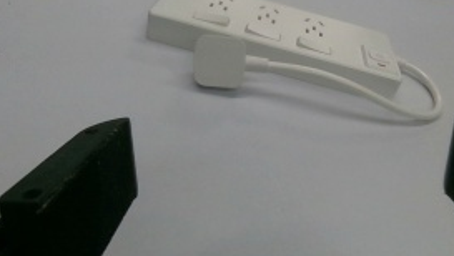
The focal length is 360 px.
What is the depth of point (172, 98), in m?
0.251
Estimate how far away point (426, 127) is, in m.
0.292
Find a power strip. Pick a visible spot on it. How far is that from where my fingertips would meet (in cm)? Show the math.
Where the fingertips would meet: at (283, 135), depth ≈ 11.4 cm
Power strip: at (290, 35), depth ≈ 30.8 cm
Ahead = object depth − fingertip depth = 30.8 − 11.4 = 19.4 cm
Right of the fingertips ≈ 2.2 cm
Down from the fingertips ≈ -7.2 cm
Total distance = √(ahead² + right² + down²) = √(19.4² + 2.2² + (-7.2)²) = 20.8 cm
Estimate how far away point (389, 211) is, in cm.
21.5
